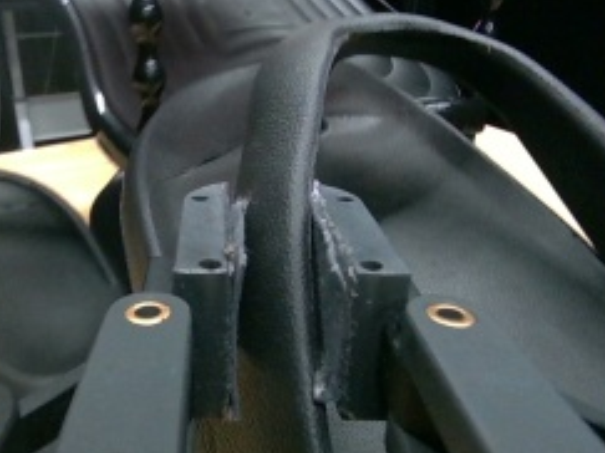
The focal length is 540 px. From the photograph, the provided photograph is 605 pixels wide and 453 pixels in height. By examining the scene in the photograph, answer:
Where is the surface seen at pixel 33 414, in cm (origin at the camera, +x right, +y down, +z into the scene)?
(-3.2, 2.3, 6.1)

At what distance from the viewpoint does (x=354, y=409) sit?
0.084m

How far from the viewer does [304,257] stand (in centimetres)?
9.4

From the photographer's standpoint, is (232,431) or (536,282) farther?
(536,282)

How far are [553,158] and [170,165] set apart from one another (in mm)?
142

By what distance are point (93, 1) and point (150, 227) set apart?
0.805ft

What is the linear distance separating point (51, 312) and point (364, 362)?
0.249 metres

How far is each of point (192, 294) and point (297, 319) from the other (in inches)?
0.73

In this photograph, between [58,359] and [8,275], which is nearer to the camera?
[58,359]

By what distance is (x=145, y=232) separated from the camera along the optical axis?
16.7cm

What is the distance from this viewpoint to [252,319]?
3.55 inches

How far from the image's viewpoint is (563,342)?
19.4 centimetres

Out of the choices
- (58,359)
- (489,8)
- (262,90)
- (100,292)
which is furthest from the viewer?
(489,8)

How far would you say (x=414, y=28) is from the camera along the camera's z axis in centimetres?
18.9

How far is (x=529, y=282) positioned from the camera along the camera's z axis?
8.32 inches

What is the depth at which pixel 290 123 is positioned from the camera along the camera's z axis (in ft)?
0.373

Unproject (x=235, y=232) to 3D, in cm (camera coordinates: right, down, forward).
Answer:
(-1.2, 0.1, 9.3)

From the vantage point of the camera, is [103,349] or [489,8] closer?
[103,349]

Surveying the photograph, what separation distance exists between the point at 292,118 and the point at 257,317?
4.5cm

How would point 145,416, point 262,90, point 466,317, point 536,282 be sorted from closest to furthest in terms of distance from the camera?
point 145,416 → point 466,317 → point 262,90 → point 536,282

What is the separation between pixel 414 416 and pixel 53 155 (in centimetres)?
55.3

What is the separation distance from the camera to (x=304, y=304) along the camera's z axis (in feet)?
0.294

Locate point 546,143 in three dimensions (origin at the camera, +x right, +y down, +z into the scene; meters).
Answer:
(0.089, -0.032, 0.217)
